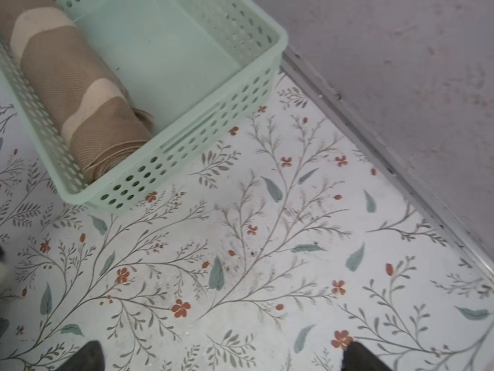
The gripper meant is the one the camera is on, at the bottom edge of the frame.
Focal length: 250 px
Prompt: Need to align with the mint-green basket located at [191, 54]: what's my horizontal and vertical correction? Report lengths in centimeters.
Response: left by 5.0, up by 12.4

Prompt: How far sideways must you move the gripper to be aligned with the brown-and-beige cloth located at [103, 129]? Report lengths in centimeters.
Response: left by 12.1

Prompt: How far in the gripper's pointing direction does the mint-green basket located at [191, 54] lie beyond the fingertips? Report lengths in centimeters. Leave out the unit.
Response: 34.6

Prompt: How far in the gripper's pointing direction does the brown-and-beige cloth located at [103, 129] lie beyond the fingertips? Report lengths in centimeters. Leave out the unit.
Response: 18.8

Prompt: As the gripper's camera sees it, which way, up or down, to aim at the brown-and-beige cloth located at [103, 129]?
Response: up

